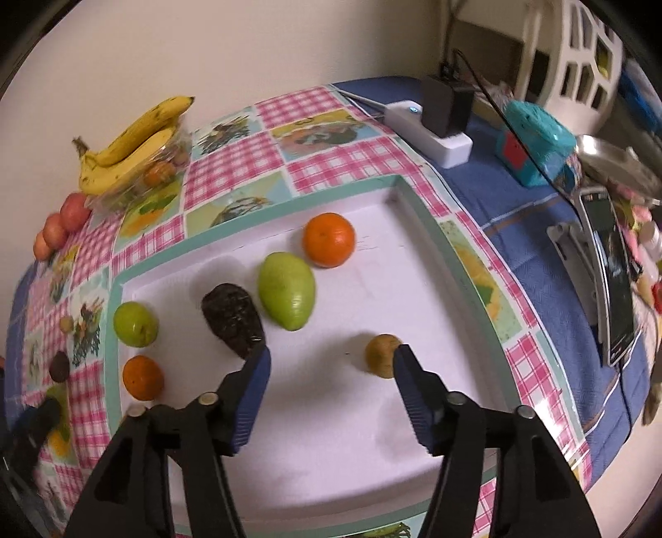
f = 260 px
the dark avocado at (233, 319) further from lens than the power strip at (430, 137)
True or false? False.
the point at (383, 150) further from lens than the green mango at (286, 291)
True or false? True.
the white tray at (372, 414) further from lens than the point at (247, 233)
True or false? False.
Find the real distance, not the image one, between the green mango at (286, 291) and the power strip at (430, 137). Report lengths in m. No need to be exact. 0.22 m.
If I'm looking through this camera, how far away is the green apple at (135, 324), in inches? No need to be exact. 6 in.
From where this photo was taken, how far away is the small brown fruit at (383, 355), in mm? 140 mm.
